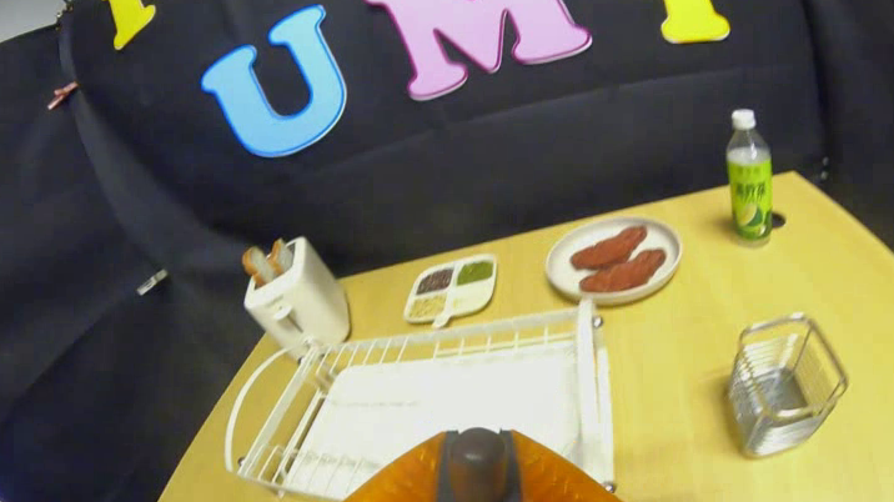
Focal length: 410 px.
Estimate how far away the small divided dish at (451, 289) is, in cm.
69.9
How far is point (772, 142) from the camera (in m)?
0.700
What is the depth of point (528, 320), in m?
0.450
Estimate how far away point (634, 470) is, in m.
0.303
